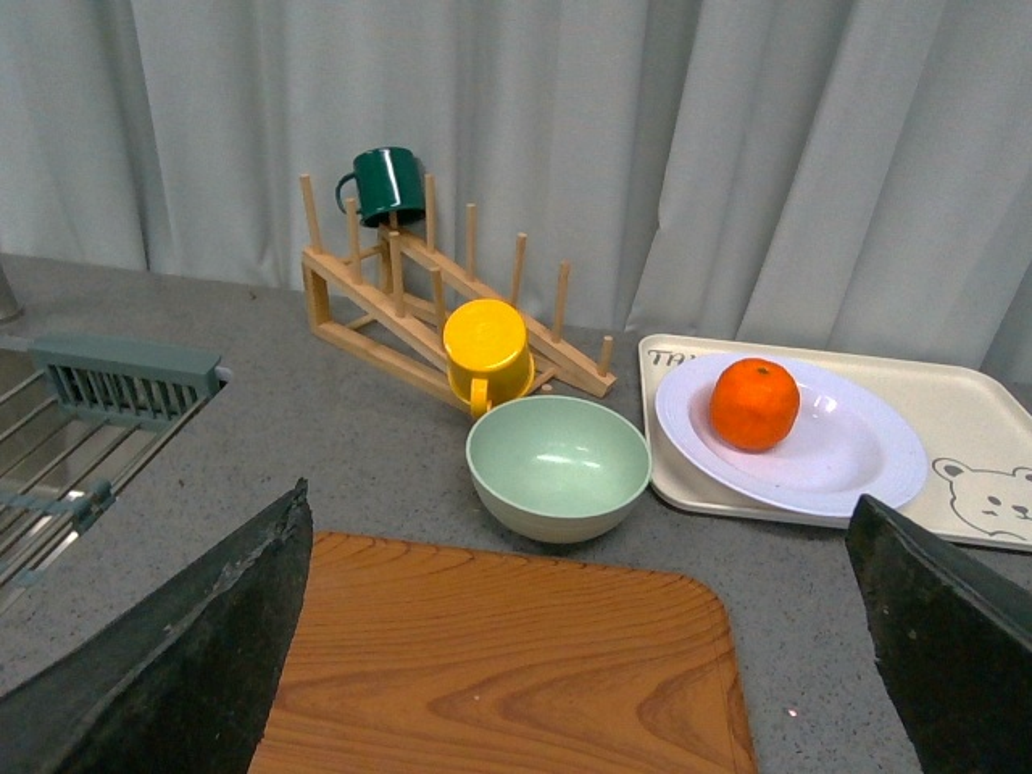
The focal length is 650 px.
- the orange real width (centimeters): 7
